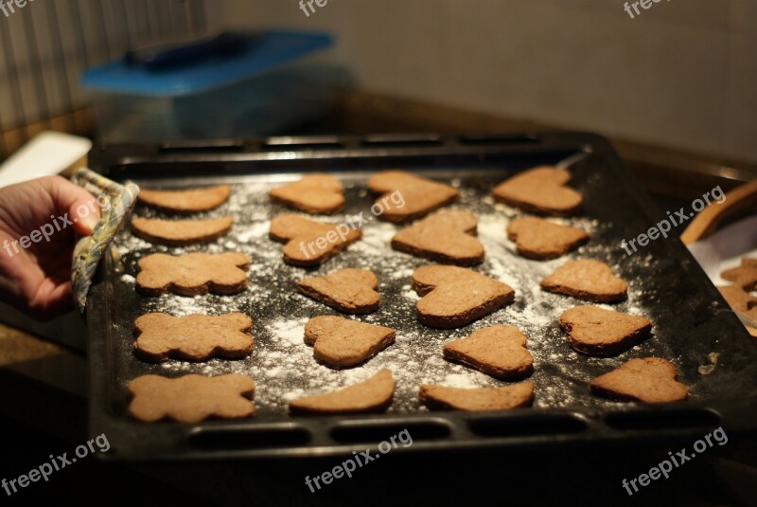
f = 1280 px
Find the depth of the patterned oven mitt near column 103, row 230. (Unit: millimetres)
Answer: Looks like 939 millimetres.
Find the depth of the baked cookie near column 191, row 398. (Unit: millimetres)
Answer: Looks like 835 millimetres.
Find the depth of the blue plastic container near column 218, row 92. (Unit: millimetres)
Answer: Looks like 1370 millimetres.
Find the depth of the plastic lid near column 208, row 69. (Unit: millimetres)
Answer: Looks like 1342 millimetres.
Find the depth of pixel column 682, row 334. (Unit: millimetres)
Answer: Looks like 917 millimetres.
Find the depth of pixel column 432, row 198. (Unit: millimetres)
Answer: Looks like 1107 millimetres.
